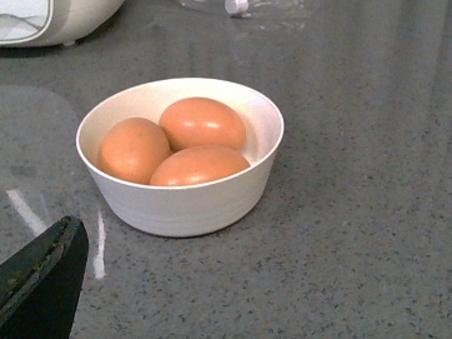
Operator: Quick check: fingertips to the white bowl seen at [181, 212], along the approach axis, how far? Round it.
Robot: That'd be 12 centimeters.
Operator: The gripper needs to line up with the white bowl; what side-to-side move does that take? Round it.
Robot: Estimate: 4 centimeters to the left.
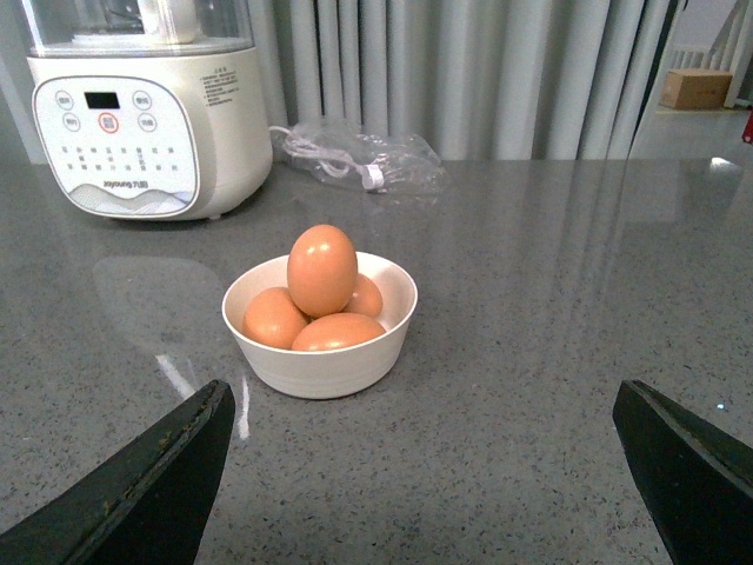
Operator: Quick check: fingertips to the white bowl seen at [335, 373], along the approach axis, how far? Round it.
Robot: That'd be 12 centimeters.
Operator: The gripper needs to line up with the white bowl; what side-to-side move does that take? Round it.
Robot: Estimate: 3 centimeters to the left.
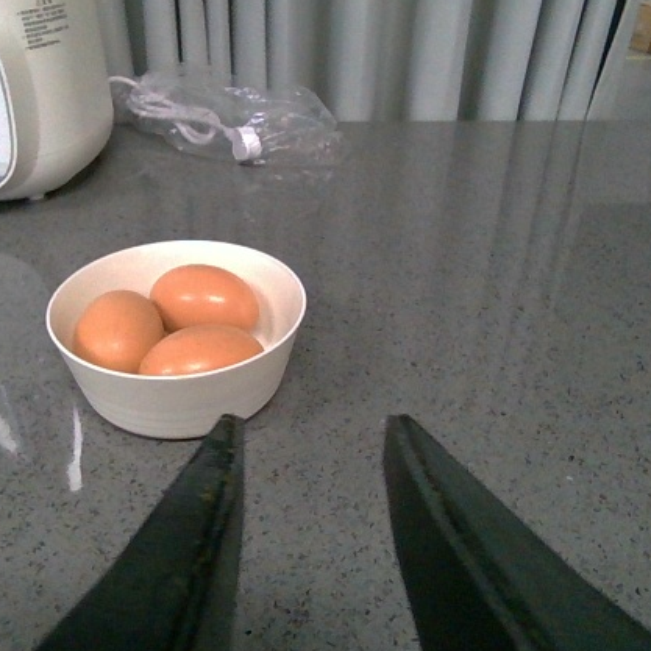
Operator: Quick check: fingertips to the white bowl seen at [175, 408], along the approach axis, how far? Round it.
Robot: That'd be 12 centimeters.
Operator: The gripper needs to line up with the white bowl; what side-to-side move does that take? Round it.
Robot: Estimate: 4 centimeters to the left.
